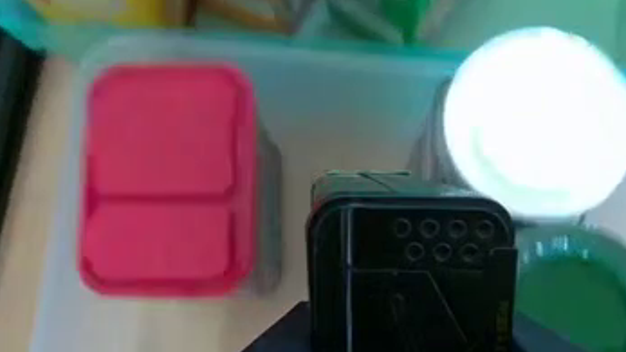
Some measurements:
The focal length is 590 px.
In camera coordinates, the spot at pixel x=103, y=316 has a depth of 238 mm.
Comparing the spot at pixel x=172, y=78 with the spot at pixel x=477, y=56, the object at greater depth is the spot at pixel x=172, y=78.
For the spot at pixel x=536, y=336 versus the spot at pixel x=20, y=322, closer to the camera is the spot at pixel x=536, y=336.
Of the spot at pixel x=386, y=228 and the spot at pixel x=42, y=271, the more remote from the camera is the spot at pixel x=42, y=271.
